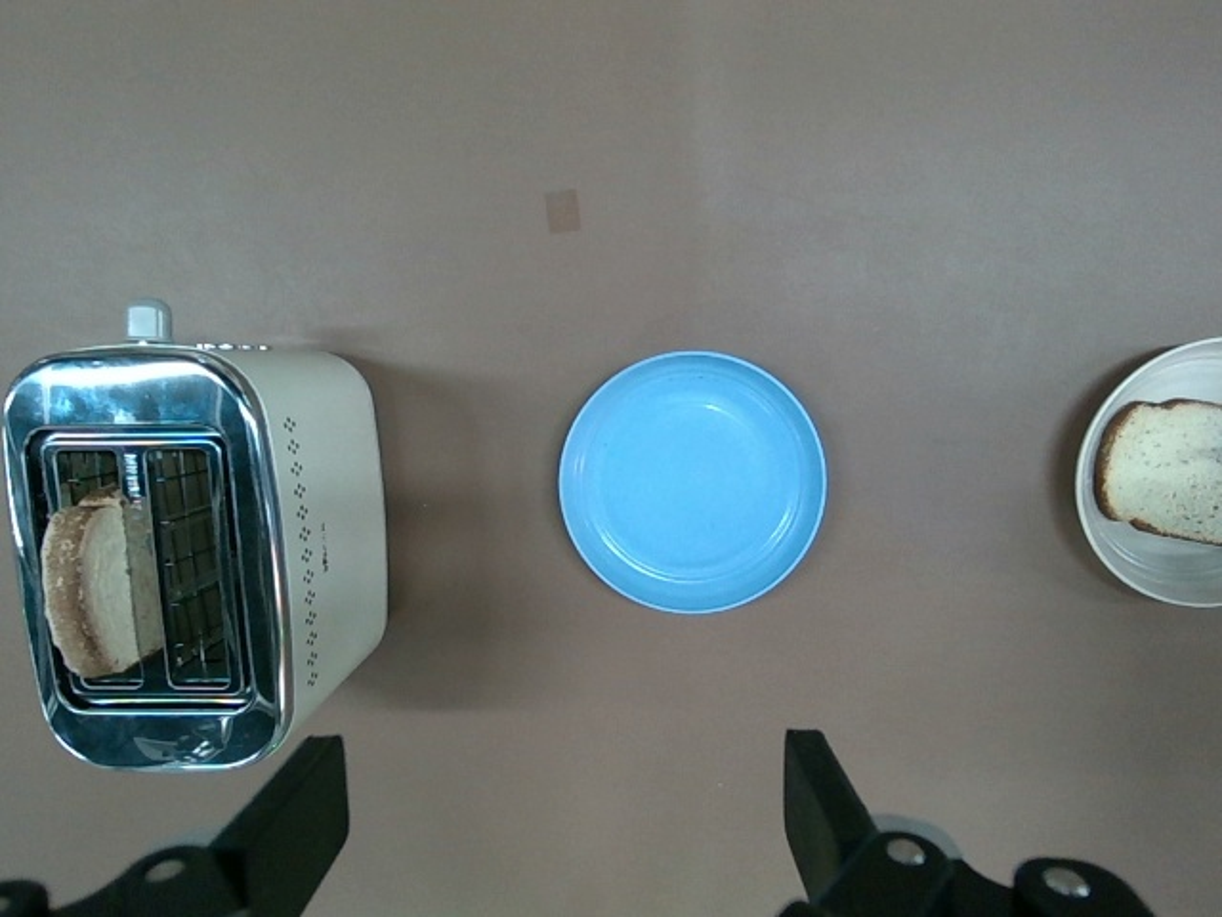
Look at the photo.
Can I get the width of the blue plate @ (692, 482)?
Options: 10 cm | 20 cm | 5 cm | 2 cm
20 cm
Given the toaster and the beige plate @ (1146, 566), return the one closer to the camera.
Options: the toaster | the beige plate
the toaster
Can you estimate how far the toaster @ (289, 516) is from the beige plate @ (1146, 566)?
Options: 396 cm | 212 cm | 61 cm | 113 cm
61 cm
